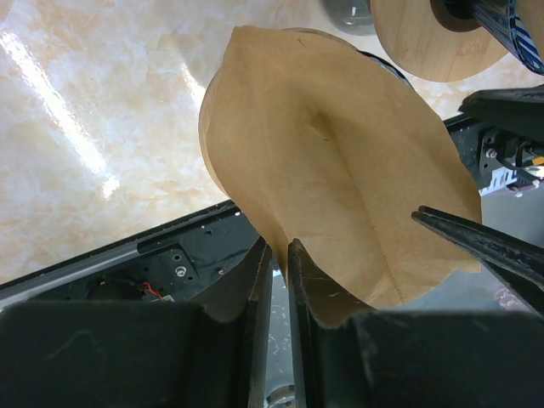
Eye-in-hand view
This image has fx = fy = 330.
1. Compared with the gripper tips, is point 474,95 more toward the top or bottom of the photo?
Top
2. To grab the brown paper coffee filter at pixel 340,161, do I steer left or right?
Right
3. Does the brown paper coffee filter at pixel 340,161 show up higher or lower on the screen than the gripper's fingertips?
Higher
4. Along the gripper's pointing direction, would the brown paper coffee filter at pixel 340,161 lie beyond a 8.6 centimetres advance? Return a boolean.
False
